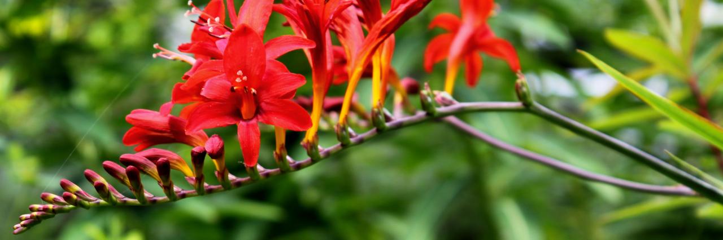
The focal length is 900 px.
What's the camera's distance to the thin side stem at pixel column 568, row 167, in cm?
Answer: 45 centimeters
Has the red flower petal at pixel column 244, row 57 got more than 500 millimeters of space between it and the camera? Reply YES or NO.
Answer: NO
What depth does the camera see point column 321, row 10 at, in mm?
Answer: 396 millimeters
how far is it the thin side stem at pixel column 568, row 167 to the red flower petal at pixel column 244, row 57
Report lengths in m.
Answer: 0.18 meters
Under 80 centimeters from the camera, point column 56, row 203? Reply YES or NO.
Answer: YES
